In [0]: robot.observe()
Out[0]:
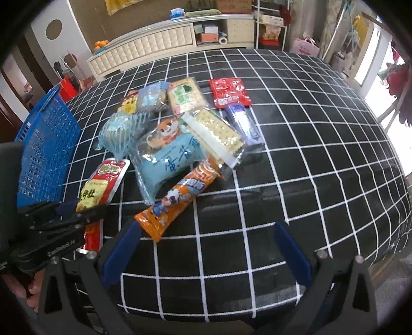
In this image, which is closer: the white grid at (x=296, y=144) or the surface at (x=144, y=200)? Of the white grid at (x=296, y=144) and the surface at (x=144, y=200), nearest the camera position is the surface at (x=144, y=200).
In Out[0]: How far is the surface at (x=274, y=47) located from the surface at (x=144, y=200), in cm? Taking depth into account, the surface at (x=274, y=47) and the surface at (x=144, y=200) are 172.7 cm apart.
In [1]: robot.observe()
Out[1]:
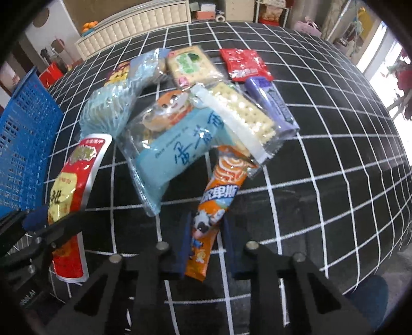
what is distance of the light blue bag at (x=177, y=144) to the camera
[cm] From the lens, the light blue bag at (x=177, y=144) is about 10.5 cm away.
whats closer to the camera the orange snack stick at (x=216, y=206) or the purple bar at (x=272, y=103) Comparing the orange snack stick at (x=216, y=206) and the purple bar at (x=272, y=103), the smaller distance from the camera belongs to the orange snack stick.
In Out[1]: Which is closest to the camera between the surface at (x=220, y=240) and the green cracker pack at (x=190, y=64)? Between the green cracker pack at (x=190, y=64) and the surface at (x=220, y=240), the nearer to the camera turns out to be the surface at (x=220, y=240).
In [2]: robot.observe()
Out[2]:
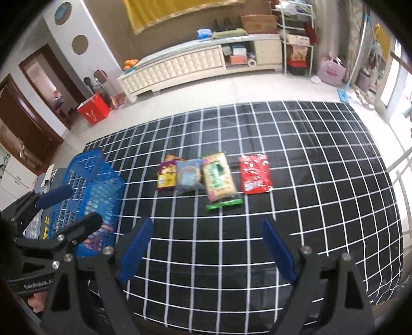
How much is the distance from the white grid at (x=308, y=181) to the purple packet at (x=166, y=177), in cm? The purple packet at (x=166, y=177) lies at a distance from the white grid at (x=308, y=181) of about 30.1 cm.
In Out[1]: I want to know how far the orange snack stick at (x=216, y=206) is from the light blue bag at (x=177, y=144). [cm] Measured point to point, the orange snack stick at (x=216, y=206) and the light blue bag at (x=177, y=144) are 5.0 cm apart.
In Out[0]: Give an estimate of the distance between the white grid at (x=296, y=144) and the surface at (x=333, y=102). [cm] Measured point to point, the white grid at (x=296, y=144) and the surface at (x=333, y=102) are 18.7 cm apart.
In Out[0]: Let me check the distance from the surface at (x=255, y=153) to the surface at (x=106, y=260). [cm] The straight-line distance between the surface at (x=255, y=153) and the surface at (x=106, y=260) is 18.8 cm.
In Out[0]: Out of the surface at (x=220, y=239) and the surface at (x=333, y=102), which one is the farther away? When the surface at (x=220, y=239) and the surface at (x=333, y=102) are compared by camera distance, the farther is the surface at (x=333, y=102).
